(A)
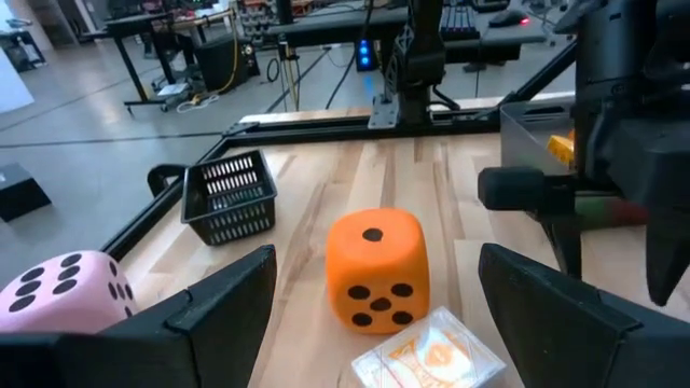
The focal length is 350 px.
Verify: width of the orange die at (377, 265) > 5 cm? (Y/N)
Y
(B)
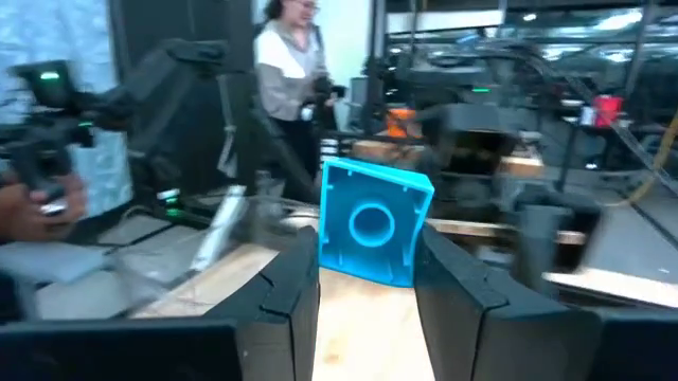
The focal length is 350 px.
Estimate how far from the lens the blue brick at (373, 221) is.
10.3 cm
